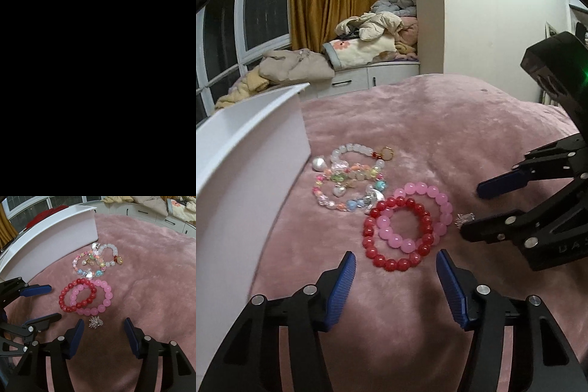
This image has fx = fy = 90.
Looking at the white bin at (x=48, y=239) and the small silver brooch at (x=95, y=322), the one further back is the white bin.
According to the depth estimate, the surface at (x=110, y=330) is 12.0 cm from the camera.
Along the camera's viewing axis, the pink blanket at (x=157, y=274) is 13.8 cm out.
